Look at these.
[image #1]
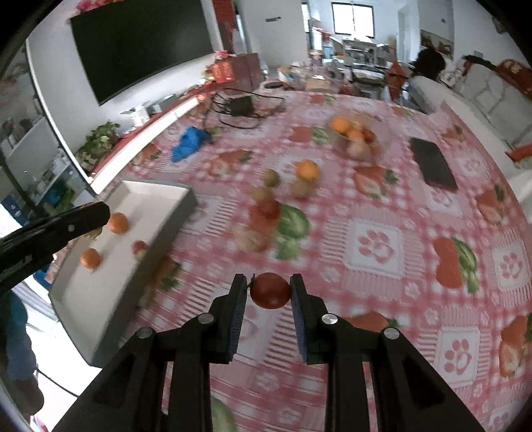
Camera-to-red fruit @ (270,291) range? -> Around 0.109 meters.
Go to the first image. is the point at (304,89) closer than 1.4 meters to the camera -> Yes.
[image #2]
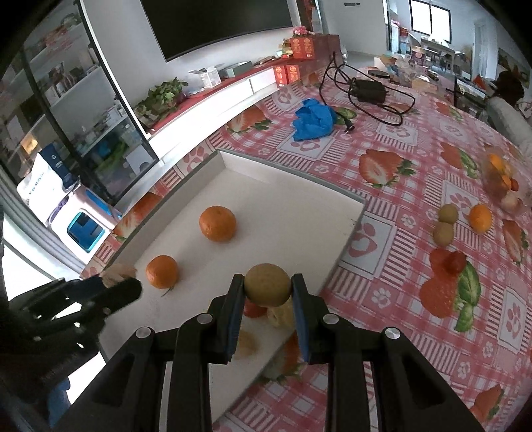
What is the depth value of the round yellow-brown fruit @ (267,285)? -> Around 0.109 meters.
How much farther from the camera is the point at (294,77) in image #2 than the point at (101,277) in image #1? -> 1.475 meters.
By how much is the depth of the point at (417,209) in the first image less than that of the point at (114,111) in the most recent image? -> 0.671 meters.
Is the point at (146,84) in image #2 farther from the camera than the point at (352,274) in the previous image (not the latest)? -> Yes.
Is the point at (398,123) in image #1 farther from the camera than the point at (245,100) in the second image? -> No.
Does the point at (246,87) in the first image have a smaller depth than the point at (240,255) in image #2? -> No.
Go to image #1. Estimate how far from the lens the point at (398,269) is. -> Around 0.194 meters.
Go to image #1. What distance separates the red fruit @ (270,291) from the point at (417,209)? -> Around 0.258 meters.
